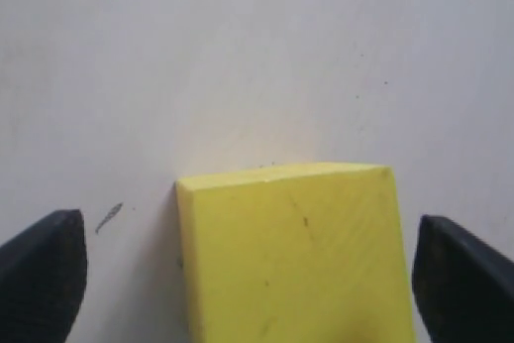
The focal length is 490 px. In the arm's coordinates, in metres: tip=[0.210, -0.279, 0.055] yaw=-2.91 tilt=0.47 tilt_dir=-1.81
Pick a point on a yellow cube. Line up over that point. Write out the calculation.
Yellow cube: at (293, 271)
Going straight down, the gripper lands at: (250, 241)
Gap right in the image ≈ 0.012 m
Gap up in the image ≈ -0.008 m
Image right, in the arm's axes = (cos(yaw), sin(yaw)) = (cos(-2.91), sin(-2.91)) = (-0.973, -0.230)
Image up, in the arm's axes = (-sin(yaw), cos(yaw)) = (0.230, -0.973)
Move = gap right * image right + gap up * image up = 0.012 * (-0.973, -0.230) + (-0.008) * (0.230, -0.973) = (-0.014, 0.005) m
New position = tip + move = (0.210, -0.279) + (-0.014, 0.005) = (0.196, -0.274) m
Distance to move = sqrt((-0.014)^2 + 0.005^2) = 0.015 m
Lined up before the move (within 0.02 m)? 0.015 < 0.02, so yes
